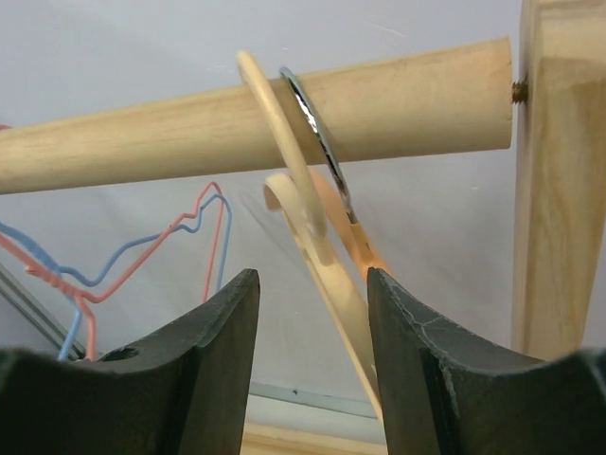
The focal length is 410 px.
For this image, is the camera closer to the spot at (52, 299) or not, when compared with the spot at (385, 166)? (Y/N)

N

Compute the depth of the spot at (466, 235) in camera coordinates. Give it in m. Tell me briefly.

Looks like 0.378 m.

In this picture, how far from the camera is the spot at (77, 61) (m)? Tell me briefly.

The depth is 0.420 m.

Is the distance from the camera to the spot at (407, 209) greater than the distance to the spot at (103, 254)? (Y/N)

N

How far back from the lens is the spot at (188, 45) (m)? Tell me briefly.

It's 0.368 m away.

